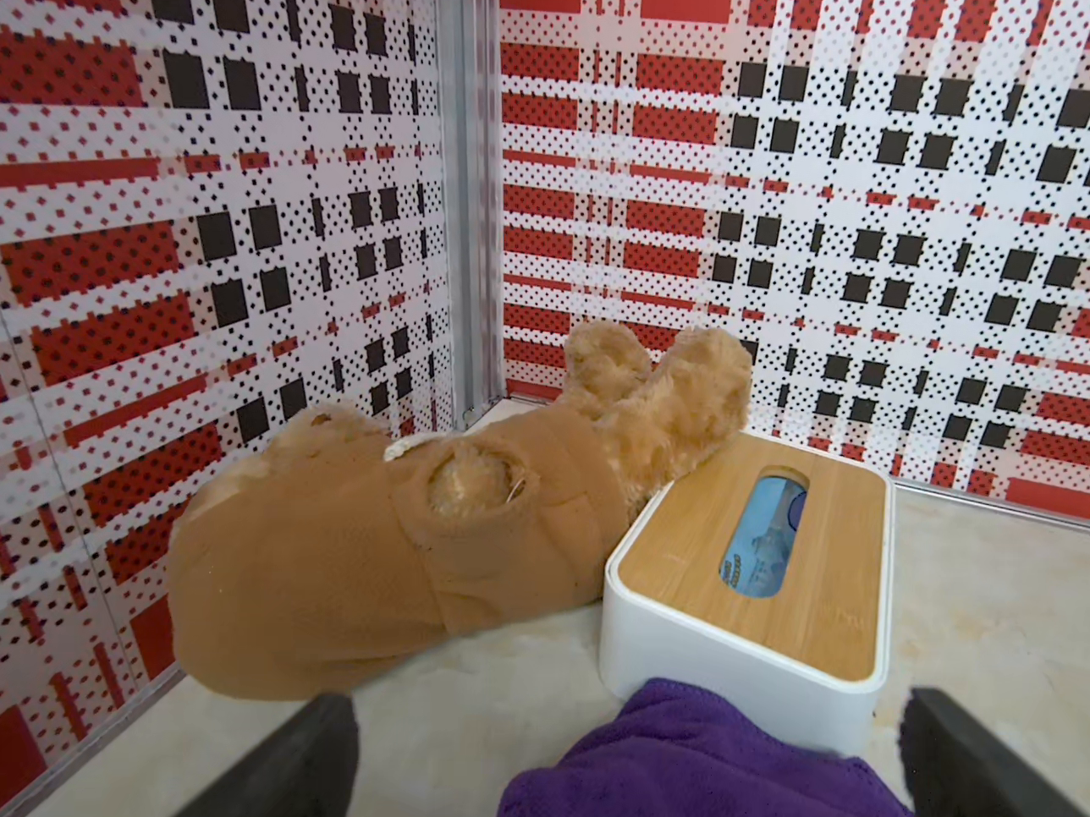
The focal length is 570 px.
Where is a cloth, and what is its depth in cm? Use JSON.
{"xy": [701, 810], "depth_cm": 16.8}
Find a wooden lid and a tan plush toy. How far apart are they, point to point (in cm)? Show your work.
Wooden lid: pixel (754, 590), depth ≈ 26.3 cm
Tan plush toy: pixel (367, 565), depth ≈ 23.9 cm
Gap in the image plane ≈ 16.9 cm
Depth gap = 26.3 - 23.9 = 2.4 cm
Distance = √(gap in the image plane² + depth gap²) = √(16.9² + 2.4²) = 17.1 cm
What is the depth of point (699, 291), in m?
0.523
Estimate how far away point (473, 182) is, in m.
0.504
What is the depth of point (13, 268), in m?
0.227
